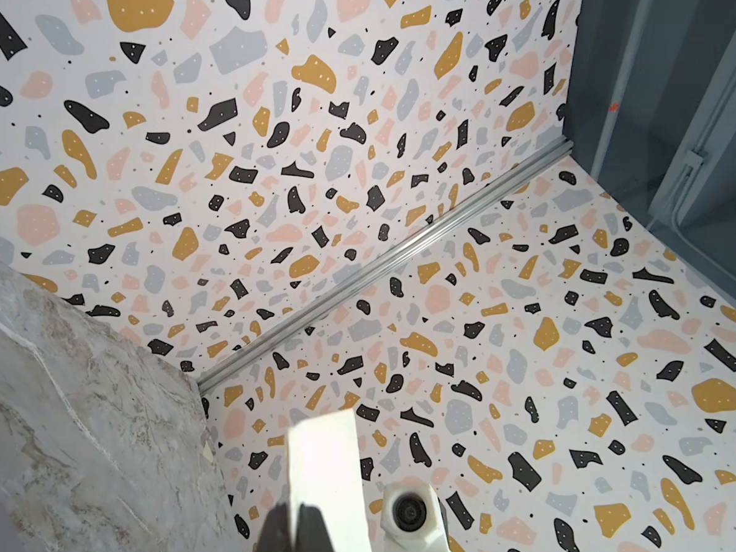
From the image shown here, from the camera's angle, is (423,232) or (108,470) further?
(423,232)

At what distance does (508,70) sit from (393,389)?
0.576 meters

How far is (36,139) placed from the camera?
438 mm

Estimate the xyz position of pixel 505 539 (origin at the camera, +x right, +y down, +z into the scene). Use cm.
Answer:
(21.5, 39.8, 69.7)

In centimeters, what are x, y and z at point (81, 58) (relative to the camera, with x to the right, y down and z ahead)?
(-31.3, -22.2, 41.8)

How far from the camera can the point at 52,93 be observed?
421mm

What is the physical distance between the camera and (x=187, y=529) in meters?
0.552

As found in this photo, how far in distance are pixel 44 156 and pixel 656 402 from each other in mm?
974

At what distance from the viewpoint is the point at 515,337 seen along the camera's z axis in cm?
85.1

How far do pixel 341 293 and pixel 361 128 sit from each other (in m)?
0.356

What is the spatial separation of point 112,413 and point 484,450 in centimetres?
61.6

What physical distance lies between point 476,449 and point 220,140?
64.4cm

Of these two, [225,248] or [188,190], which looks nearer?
[188,190]

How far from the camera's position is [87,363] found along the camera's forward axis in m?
0.527

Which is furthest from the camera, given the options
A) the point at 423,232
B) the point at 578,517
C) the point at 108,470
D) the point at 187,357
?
the point at 423,232

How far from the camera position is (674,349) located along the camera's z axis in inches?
31.71

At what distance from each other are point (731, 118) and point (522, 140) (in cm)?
218.5

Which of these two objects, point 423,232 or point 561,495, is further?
point 423,232

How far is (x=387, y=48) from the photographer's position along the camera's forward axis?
2.055 ft

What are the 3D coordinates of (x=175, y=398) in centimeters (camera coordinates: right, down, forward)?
(-35.9, 21.4, 71.6)

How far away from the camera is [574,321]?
849 millimetres

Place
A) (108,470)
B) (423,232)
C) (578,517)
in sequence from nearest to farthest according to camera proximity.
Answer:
1. (108,470)
2. (578,517)
3. (423,232)

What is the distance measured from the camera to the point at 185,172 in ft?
1.867
